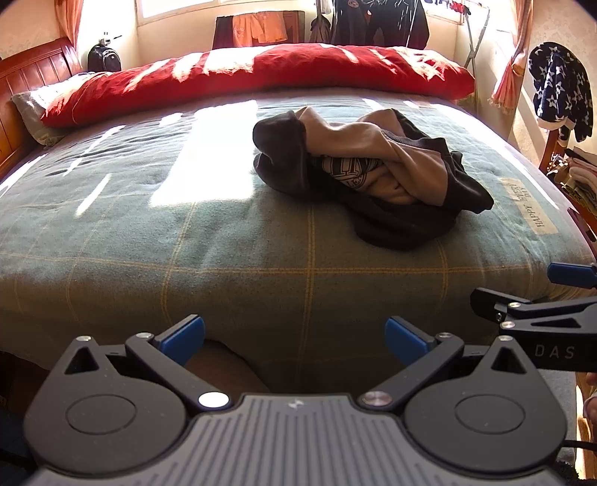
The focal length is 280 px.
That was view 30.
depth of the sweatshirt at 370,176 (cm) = 31
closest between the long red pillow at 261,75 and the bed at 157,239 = bed
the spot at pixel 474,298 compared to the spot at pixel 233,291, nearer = spot at pixel 474,298
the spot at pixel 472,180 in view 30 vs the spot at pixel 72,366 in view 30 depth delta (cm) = 23
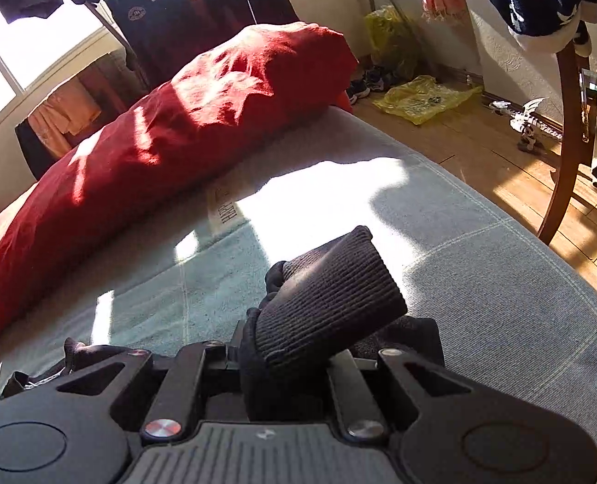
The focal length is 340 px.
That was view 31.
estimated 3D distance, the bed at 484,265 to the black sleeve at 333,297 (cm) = 24
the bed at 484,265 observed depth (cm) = 27
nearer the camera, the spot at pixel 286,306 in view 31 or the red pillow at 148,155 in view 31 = spot at pixel 286,306 in view 31
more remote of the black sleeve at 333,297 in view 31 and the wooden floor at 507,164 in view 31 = wooden floor
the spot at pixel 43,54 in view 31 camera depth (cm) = 153
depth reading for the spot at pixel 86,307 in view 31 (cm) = 45
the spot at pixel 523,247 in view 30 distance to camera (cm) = 31
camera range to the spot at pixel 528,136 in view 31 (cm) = 105
